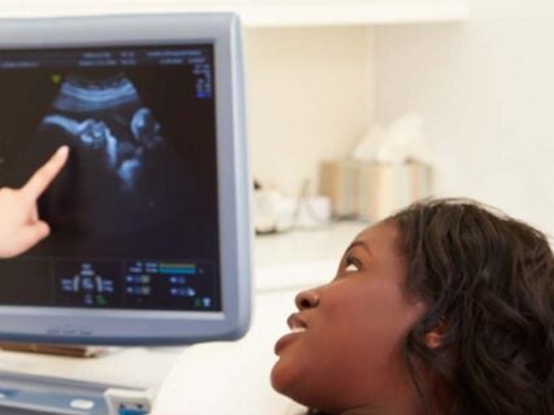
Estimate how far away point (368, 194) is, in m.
4.047
